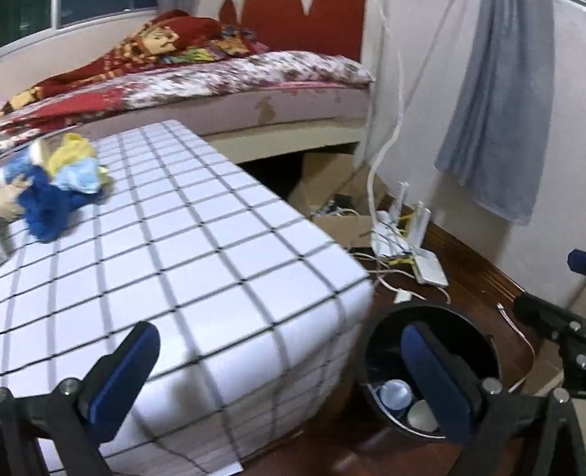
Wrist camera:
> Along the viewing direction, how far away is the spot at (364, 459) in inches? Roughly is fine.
16 in
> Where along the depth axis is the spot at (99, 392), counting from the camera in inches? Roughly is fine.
2 in
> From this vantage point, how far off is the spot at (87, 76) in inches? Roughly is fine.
40 in
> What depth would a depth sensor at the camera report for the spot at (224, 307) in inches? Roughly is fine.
7 in
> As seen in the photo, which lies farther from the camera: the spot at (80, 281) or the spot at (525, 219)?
The spot at (525, 219)
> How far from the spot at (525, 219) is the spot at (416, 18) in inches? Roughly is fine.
27 in
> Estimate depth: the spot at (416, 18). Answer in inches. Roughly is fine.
27 in
